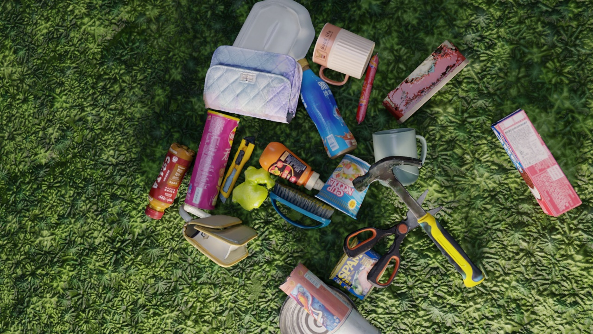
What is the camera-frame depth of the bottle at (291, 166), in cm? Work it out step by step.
Edge pixels: (263, 150), (323, 185)
True size parallel to the image plane ≈ 14.8 cm
Apparent size = sqrt((323 - 263)^2 + (185 - 150)^2) = 69 px
Focal length ≈ 430 px
Depth = focal length * true size / apparent size = 430 * 14.8 / 69 = 92.2 cm
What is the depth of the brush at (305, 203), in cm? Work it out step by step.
Edge pixels: (269, 194), (330, 222)
True size parallel to the image plane ≈ 14.4 cm
Apparent size = sqrt((330 - 269)^2 + (222 - 194)^2) = 67 px
Depth = focal length * true size / apparent size = 430 * 14.4 / 67 = 92.4 cm
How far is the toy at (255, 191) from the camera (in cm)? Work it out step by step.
Edge pixels: (265, 170), (242, 207)
True size parallel to the image plane ≈ 9.6 cm
Apparent size = sqrt((265 - 242)^2 + (207 - 170)^2) = 44 px
Depth = focal length * true size / apparent size = 430 * 9.6 / 44 = 93.8 cm
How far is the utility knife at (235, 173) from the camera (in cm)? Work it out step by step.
Edge pixels: (251, 136), (221, 201)
True size parallel to the image plane ≈ 16.0 cm
Apparent size = sqrt((251 - 221)^2 + (201 - 136)^2) = 72 px
Depth = focal length * true size / apparent size = 430 * 16.0 / 72 = 95.6 cm
